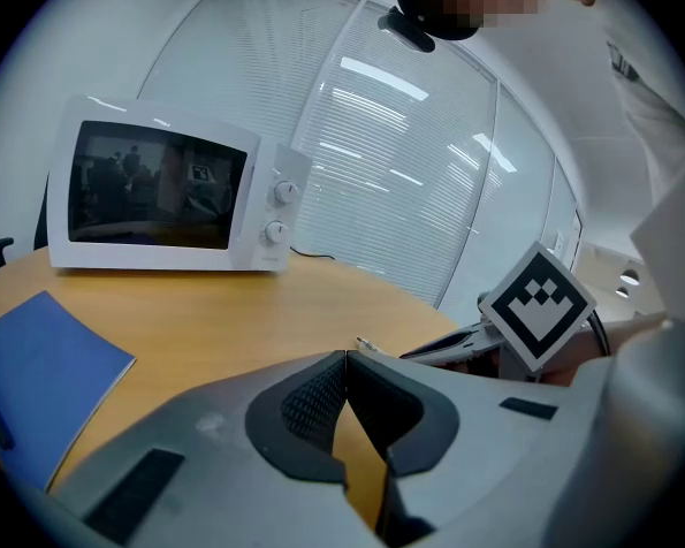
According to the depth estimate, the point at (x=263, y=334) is 20 centimetres from the camera.
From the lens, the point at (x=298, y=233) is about 71 centimetres away.
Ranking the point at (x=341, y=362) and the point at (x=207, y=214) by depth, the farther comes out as the point at (x=207, y=214).
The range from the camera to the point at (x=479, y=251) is 102 centimetres.
